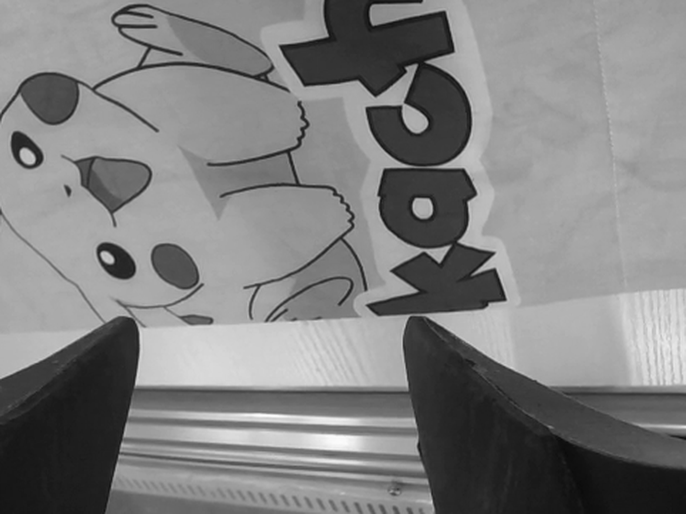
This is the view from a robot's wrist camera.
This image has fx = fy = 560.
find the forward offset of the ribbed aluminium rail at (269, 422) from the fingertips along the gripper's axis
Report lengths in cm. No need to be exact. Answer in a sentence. Along where the gripper points, the separation between its tips and the ribbed aluminium rail at (269, 422) is 9 centimeters.
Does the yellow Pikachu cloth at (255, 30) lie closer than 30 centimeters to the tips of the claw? Yes
